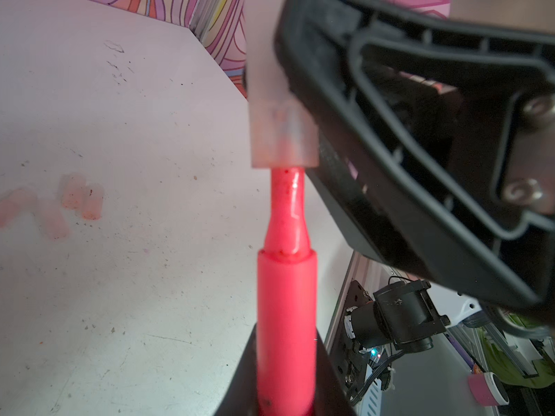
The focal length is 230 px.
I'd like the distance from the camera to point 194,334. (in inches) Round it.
10
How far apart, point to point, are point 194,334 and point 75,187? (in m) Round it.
0.20
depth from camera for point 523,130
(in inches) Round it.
2
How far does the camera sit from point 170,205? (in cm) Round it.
32
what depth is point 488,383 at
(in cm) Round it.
57
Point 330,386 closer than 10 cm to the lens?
yes
